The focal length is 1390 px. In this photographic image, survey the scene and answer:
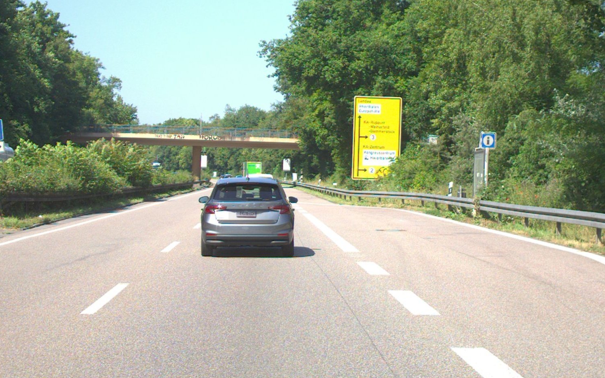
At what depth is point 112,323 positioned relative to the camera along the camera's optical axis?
14.1 m

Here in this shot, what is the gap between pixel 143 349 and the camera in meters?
12.1

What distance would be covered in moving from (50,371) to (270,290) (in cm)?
778

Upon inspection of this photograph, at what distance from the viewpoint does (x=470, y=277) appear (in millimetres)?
20325

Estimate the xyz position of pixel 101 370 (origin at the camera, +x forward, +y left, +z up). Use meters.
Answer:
(10.78, 1.56, -1.40)

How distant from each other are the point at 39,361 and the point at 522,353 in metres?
4.12

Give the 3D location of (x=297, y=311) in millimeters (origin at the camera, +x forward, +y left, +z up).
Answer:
(15459, 54, -1358)

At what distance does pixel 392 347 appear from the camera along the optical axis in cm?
1245

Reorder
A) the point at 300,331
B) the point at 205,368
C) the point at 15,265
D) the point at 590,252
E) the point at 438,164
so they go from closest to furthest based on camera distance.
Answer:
1. the point at 205,368
2. the point at 300,331
3. the point at 15,265
4. the point at 590,252
5. the point at 438,164

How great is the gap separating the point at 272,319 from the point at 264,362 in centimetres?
341

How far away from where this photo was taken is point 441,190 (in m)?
63.2

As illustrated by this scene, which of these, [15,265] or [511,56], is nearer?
[15,265]

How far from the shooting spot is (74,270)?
21.4 m

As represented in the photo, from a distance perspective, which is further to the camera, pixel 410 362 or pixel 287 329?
pixel 287 329

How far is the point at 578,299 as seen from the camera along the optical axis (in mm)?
17061

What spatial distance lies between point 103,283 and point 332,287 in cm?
313

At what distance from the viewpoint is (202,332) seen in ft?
43.8

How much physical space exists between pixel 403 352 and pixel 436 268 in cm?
1054

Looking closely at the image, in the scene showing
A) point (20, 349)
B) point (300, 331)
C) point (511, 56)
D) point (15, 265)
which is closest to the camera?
point (20, 349)

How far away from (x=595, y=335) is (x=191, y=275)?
8490 millimetres

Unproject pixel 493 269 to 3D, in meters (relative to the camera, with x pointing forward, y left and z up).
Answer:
(22.41, -3.07, -1.29)

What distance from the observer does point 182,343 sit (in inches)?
493

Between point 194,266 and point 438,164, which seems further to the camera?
point 438,164
